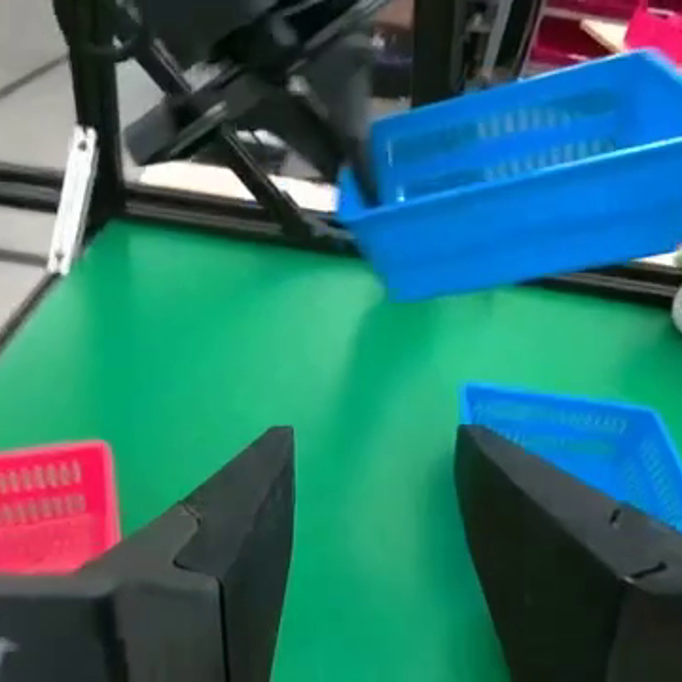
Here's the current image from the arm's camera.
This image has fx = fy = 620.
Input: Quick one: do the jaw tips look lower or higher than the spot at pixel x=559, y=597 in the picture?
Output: The jaw tips are higher in the picture.
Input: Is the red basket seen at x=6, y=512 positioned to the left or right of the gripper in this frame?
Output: For the red basket seen at x=6, y=512, it's left.
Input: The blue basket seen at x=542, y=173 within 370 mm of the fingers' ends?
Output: Yes
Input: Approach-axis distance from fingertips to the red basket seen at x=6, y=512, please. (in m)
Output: Estimated 0.215 m.
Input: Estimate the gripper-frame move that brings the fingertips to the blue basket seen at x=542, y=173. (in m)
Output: Move 0.074 m to the right, 0.036 m up and 0.141 m forward.
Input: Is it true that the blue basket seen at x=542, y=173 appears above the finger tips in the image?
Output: Yes.
